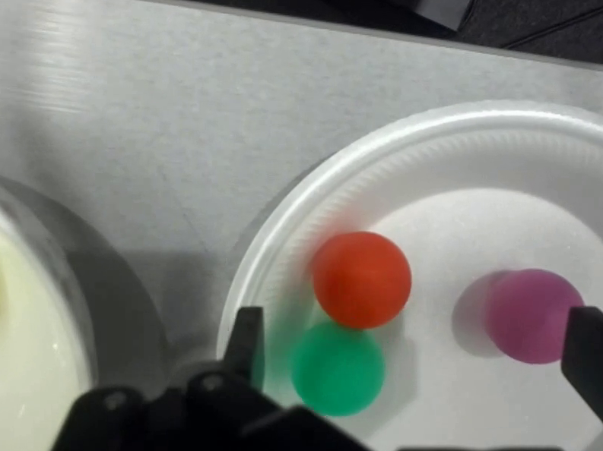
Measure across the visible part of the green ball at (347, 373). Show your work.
True size ≈ 4.2 cm
Opposite edges: (290, 356), (382, 384)
Size in pixels = √((382 − 290)² + (384 − 356)²) = 96 px
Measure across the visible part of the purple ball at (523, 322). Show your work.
True size ≈ 4.0 cm
Opposite edges: (509, 356), (546, 270)
Size in pixels = √((546 − 509)² + (356 − 270)²) = 94 px
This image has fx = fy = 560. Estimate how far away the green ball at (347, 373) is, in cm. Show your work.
Distance from the camera = focal length × true size / size in pixels = 560 × 4.2 / 96 = 24.5 cm
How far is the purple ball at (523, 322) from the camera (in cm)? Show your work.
Distance from the camera = focal length × true size / size in pixels = 560 × 4.0 / 94 = 23.8 cm
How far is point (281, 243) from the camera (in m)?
0.234
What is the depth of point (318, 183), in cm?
22.6
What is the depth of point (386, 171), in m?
0.232
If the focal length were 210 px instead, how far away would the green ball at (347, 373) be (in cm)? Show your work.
Distance from the camera = focal length × true size / size in pixels = 210 × 4.2 / 96 = 9.2 cm
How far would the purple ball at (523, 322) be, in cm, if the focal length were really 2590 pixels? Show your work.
Distance from the camera = focal length × true size / size in pixels = 2590 × 4.0 / 94 = 110.2 cm
